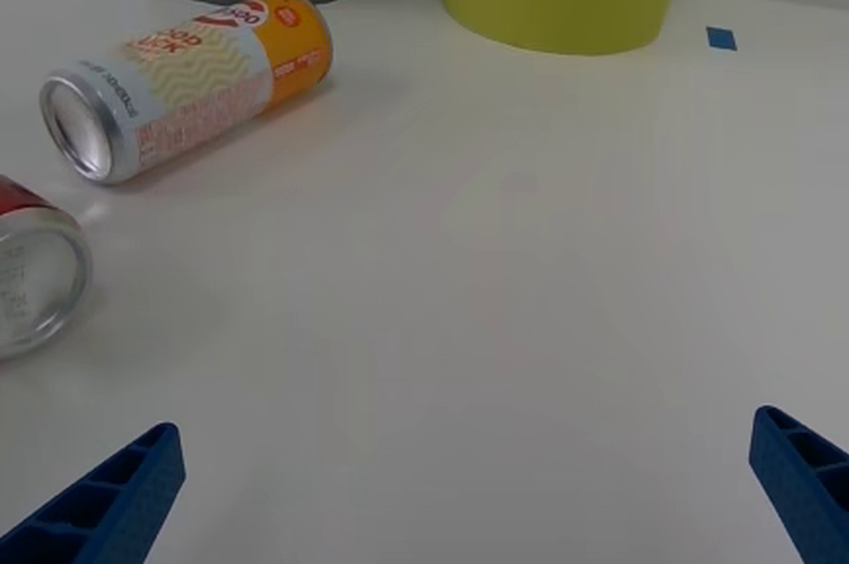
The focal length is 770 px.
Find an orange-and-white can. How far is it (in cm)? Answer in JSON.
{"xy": [146, 102], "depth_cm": 31.3}
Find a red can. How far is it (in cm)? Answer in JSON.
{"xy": [44, 263], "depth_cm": 24.4}
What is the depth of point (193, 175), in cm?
34.5
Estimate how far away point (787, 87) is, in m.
0.483
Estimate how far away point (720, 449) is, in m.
0.250
